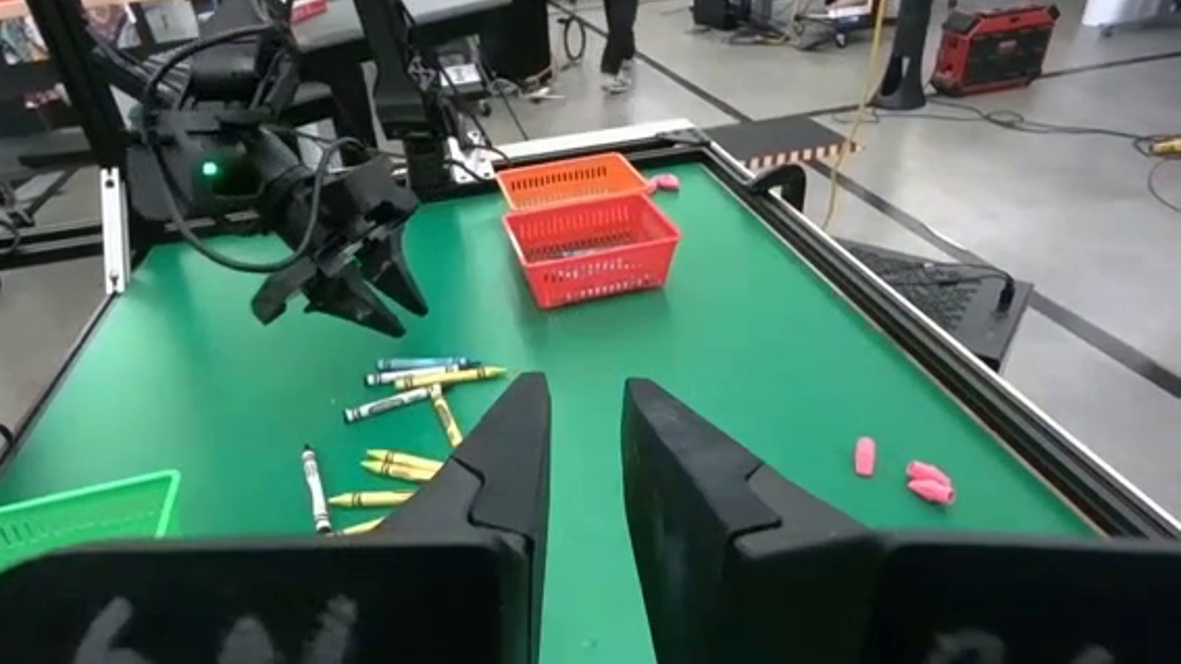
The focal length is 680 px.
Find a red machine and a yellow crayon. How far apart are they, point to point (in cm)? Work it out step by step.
Red machine: at (998, 38), depth ≈ 319.2 cm
Yellow crayon: at (419, 381), depth ≈ 55.9 cm
Gap across the image ≈ 268.5 cm
Depth gap = 319.2 − 55.9 = 263.3 cm
Total distance = √(gap across the image² + depth gap²) = √(268.5² + 263.3²) = 376.1 cm
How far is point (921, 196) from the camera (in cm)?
245.8
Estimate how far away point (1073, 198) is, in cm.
236.5
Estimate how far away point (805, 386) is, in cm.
51.8
